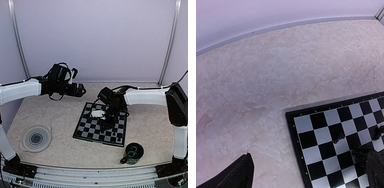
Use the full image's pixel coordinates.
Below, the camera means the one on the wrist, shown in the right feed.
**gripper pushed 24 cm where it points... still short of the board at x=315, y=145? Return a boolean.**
false

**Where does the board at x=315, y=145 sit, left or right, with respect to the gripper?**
Right for the board at x=315, y=145.

